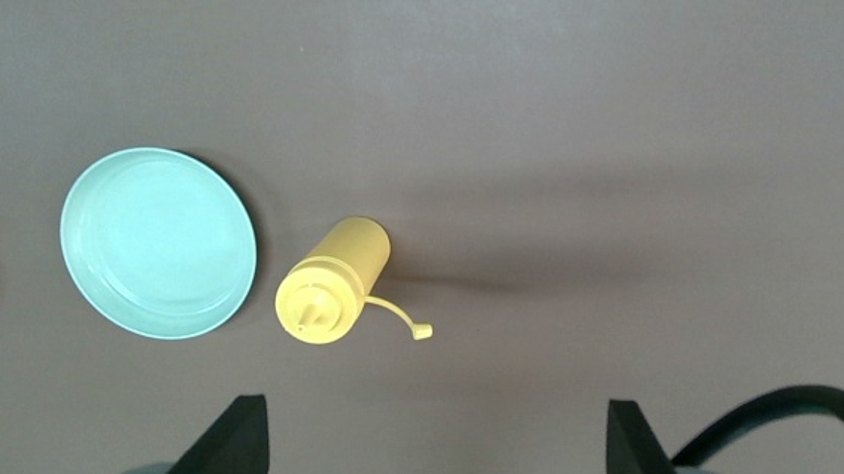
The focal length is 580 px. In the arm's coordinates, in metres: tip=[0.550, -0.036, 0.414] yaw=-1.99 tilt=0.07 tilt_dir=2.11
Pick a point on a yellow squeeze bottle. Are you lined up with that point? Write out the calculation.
Yellow squeeze bottle: at (322, 297)
Spot straight below the gripper: (483, 188)
Error right in the picture: about -0.114 m
Error up in the picture: about -0.055 m
Picture right, in the arm's axes = (cos(yaw), sin(yaw)) = (cos(-1.99), sin(-1.99)) = (-0.407, -0.913)
Picture up, in the arm's axes = (-sin(yaw), cos(yaw)) = (0.913, -0.407)
Move = error right * picture right + error up * picture up = -0.114 * (-0.407, -0.913) + (-0.055) * (0.913, -0.407) = (-0.004, 0.126) m
New position = tip + move = (0.550, -0.036) + (-0.004, 0.126) = (0.546, 0.090) m
Distance to move = sqrt((-0.004)^2 + 0.126^2) = 0.126 m
Lined up (within 0.02 m)? 0.126 >= 0.02, so no
